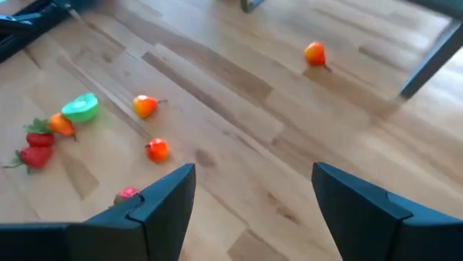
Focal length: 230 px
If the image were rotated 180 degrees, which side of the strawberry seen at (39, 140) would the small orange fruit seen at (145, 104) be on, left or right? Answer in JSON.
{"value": "left"}
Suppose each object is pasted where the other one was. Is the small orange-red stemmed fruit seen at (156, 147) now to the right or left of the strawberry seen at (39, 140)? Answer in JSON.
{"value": "left"}
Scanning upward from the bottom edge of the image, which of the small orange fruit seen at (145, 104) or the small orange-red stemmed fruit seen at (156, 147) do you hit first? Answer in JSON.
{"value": "the small orange-red stemmed fruit"}
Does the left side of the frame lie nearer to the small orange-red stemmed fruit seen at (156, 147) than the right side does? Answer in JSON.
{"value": "yes"}
